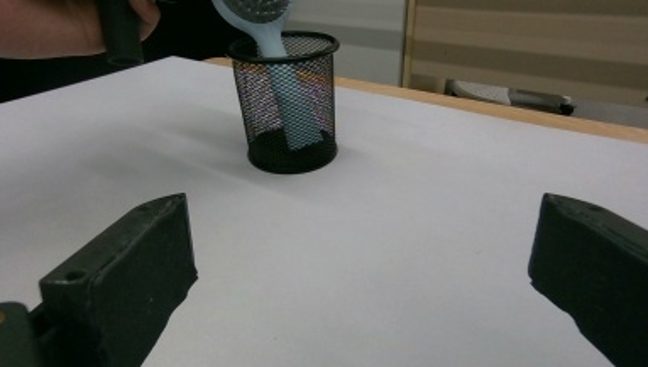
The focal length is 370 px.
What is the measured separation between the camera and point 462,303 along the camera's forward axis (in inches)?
7.69

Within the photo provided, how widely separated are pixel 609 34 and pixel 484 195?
3.962 ft

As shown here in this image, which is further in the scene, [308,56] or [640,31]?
[640,31]

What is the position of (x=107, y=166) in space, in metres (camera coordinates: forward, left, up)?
(0.334, 0.196, 0.015)

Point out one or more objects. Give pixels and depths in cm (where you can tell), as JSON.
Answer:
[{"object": "black mesh cup", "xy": [291, 100]}, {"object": "hairbrush", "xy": [268, 32], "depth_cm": 31.0}]

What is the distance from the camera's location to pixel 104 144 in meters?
0.372

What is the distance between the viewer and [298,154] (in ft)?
1.010

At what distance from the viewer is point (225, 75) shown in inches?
22.03

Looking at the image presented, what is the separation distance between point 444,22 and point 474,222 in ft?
4.307

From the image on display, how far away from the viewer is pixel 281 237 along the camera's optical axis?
0.806 ft

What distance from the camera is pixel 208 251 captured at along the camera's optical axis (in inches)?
9.30

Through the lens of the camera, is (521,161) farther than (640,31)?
No

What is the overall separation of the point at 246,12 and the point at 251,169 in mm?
129

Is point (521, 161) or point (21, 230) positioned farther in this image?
point (521, 161)

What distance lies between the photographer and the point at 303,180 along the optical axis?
0.997 ft

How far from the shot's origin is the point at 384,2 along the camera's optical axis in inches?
55.37

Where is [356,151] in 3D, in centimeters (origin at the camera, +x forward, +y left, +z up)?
(34.4, -3.0, 3.0)

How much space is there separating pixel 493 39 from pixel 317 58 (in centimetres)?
126.3
